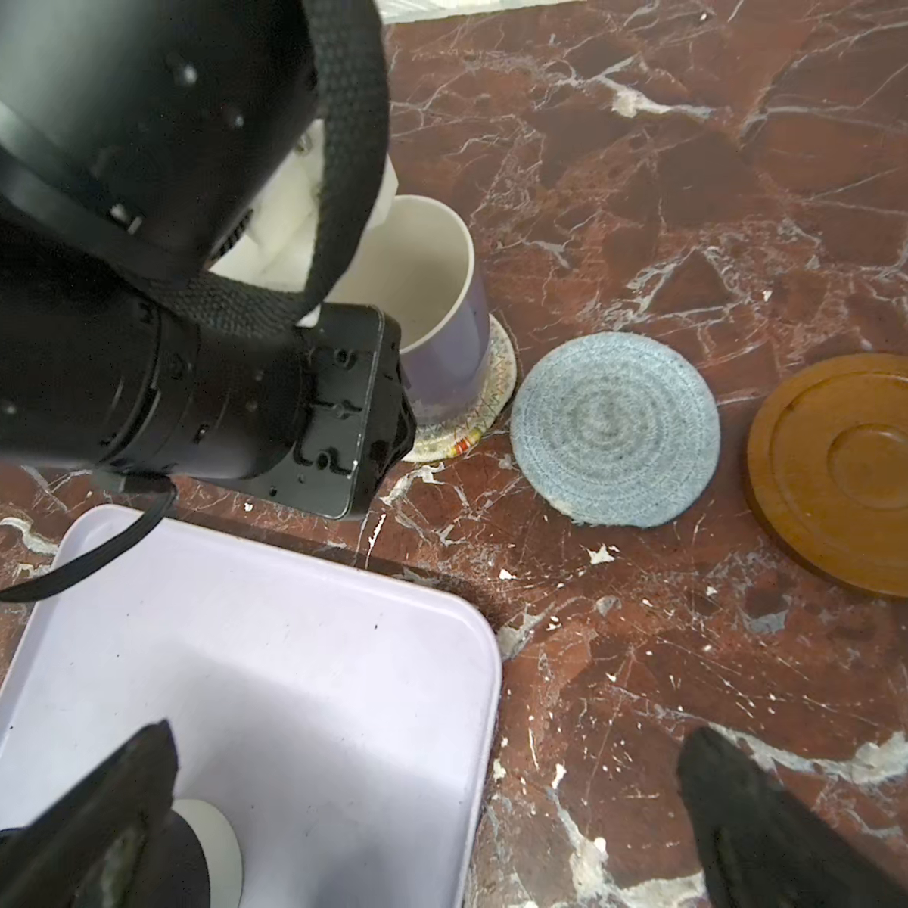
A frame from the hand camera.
Is the grey-blue coaster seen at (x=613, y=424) left or right of the gripper, and by how much (cm)? Answer: Right by 10.3 centimetres.
Robot, how far forward along the approach axis is the grey-blue coaster from your fingertips (cm)? Answer: 19.5 centimetres.
